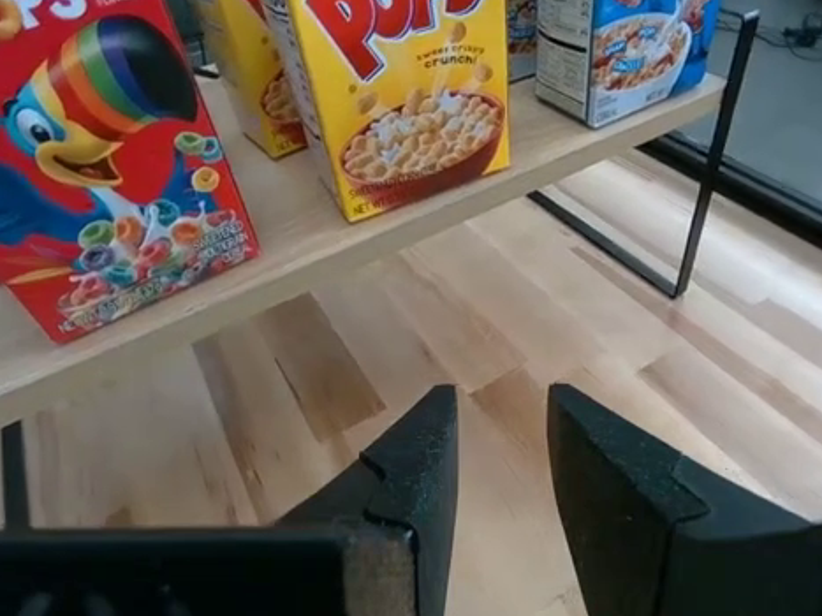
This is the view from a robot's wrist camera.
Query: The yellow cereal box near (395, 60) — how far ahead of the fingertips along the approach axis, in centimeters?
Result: around 11.0 centimeters
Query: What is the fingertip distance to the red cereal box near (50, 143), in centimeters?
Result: around 14.2 centimeters
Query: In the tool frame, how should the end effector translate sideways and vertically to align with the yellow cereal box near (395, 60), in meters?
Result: 0.031 meters to the left, then 0.066 meters up
